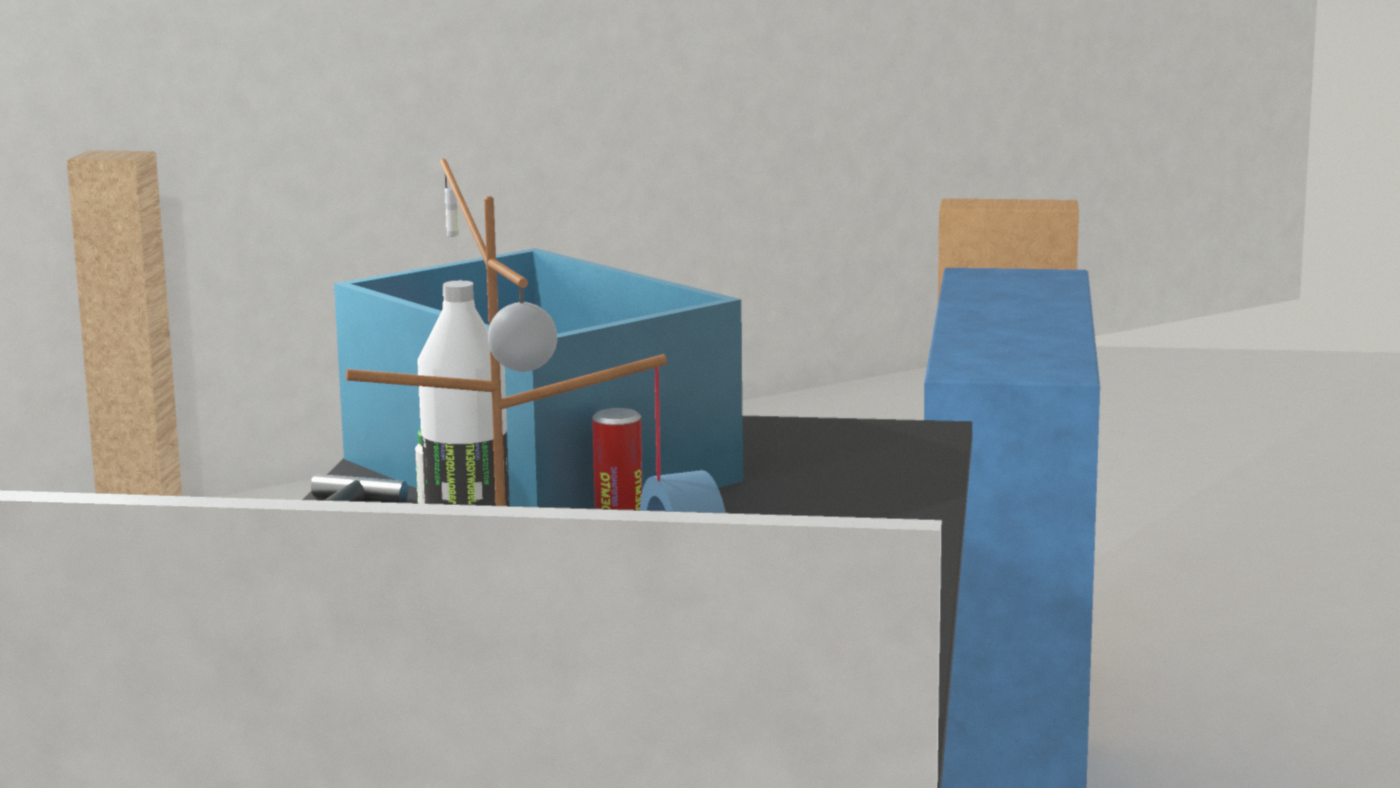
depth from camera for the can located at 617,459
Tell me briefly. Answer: Roughly 2.50 meters from the viewpoint.
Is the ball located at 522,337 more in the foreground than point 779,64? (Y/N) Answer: Y
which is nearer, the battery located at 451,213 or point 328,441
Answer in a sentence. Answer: The battery located at 451,213 is nearer the lens.
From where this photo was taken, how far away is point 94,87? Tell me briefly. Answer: Looks like 5.32 meters.
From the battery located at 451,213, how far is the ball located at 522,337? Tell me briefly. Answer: 0.30 meters or so.
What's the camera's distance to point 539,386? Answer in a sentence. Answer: I'd say 2.49 meters.
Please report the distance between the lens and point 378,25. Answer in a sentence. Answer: The depth is 5.66 meters.
